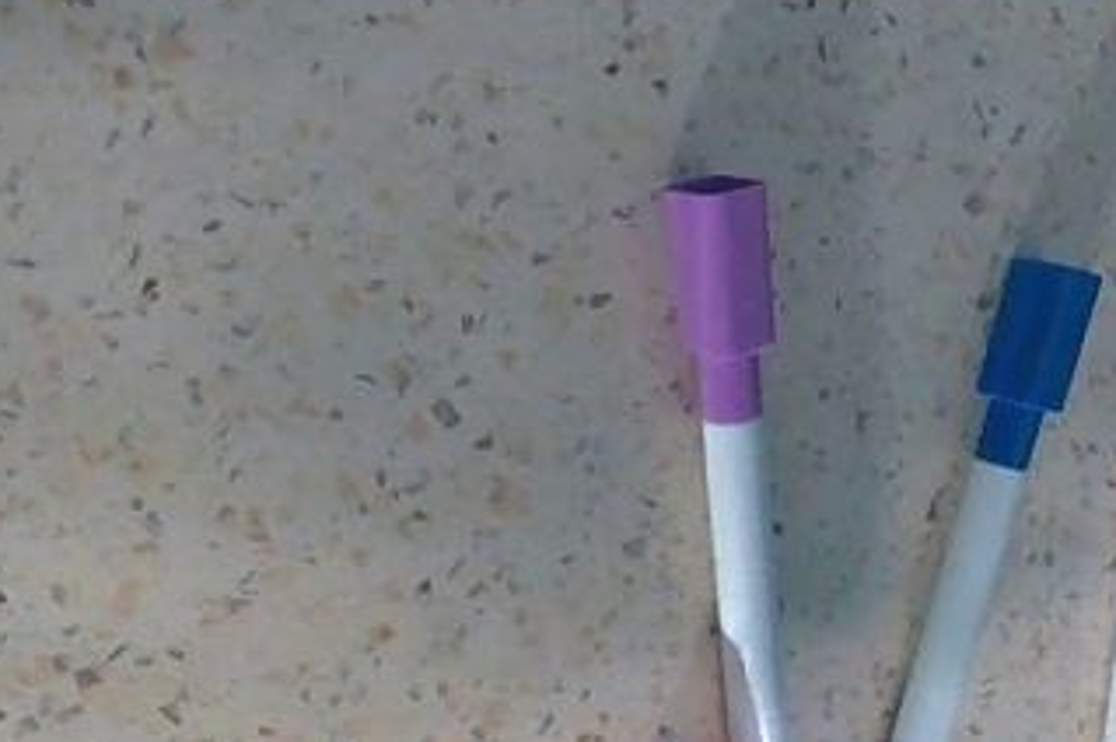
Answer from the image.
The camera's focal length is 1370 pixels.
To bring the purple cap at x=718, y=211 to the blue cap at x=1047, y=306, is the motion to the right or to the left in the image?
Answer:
right
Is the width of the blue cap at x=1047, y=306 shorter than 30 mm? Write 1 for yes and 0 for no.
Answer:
1
